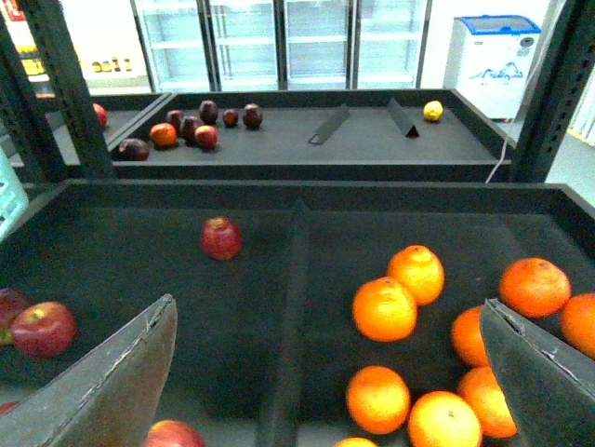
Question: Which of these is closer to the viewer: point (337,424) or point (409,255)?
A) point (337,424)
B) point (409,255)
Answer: A) point (337,424)

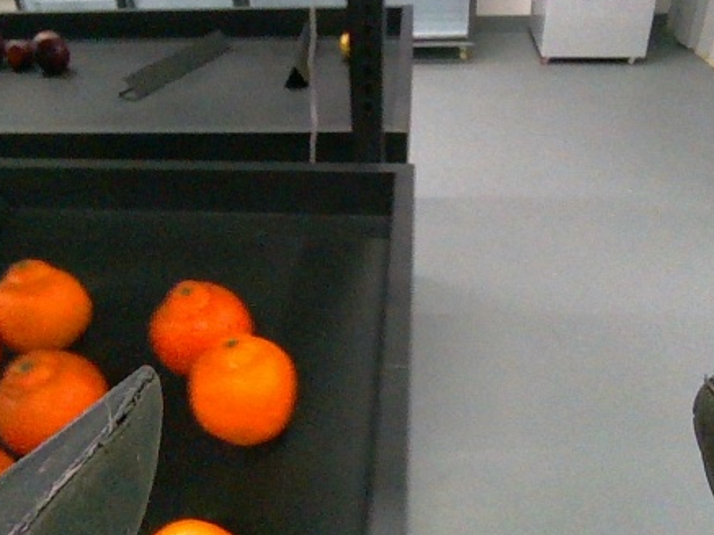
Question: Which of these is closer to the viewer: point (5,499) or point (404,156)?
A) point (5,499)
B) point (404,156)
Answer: A) point (5,499)

